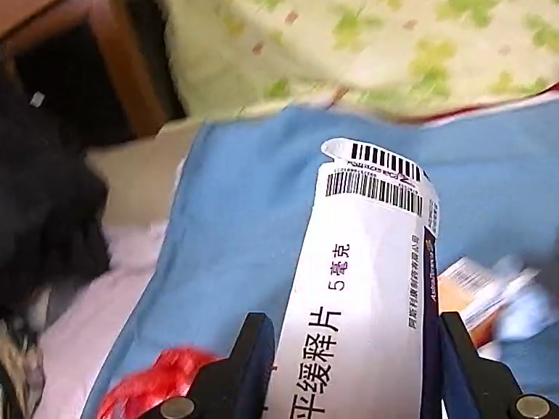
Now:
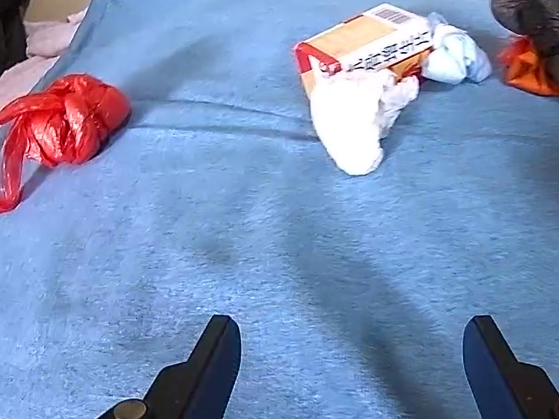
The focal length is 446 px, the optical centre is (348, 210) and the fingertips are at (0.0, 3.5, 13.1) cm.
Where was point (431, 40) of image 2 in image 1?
[505, 298]
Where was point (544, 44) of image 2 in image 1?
out of view
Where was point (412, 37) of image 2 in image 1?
[488, 300]
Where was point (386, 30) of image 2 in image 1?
[464, 301]
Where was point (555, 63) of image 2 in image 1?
out of view
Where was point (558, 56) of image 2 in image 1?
out of view
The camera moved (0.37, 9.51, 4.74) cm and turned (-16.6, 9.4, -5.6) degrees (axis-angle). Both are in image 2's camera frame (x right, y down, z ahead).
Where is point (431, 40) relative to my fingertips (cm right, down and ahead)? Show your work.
Match in image 1: (505, 298)
Lens distortion: too large to triangulate
Depth by eye ≈ 28.4 cm
Right of the camera ≈ 5.6 cm
Down from the camera ≈ -11.5 cm
Offset = (right, down, depth) - fingertips = (5.6, -11.5, 28.4) - (0.0, 3.5, 13.1) = (5.6, -15.0, 15.3) cm
Between the fingers? no
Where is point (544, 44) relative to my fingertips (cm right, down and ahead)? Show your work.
Match in image 1: out of view, so can't triangulate
Depth by eye ≈ 25.9 cm
Right of the camera ≈ 12.9 cm
Down from the camera ≈ -10.9 cm
Offset = (right, down, depth) - fingertips = (12.9, -10.9, 25.9) - (0.0, 3.5, 13.1) = (12.9, -14.4, 12.8) cm
Between the fingers? no
